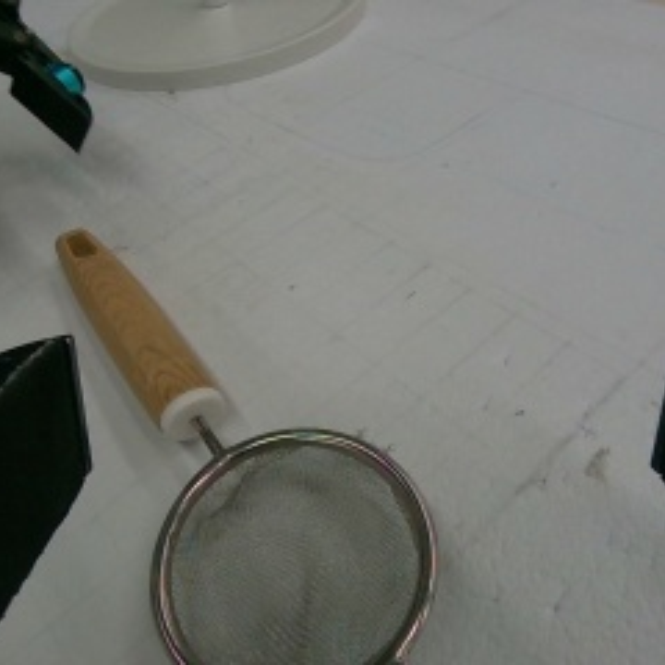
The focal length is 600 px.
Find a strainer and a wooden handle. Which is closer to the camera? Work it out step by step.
Strainer: pixel (295, 583), depth ≈ 14.9 cm
Wooden handle: pixel (167, 378), depth ≈ 17.9 cm
Comparison: 14.9 < 17.9
Closer to the camera: strainer
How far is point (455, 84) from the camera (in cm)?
31.5
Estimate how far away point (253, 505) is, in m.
0.165
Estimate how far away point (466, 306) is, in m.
0.206
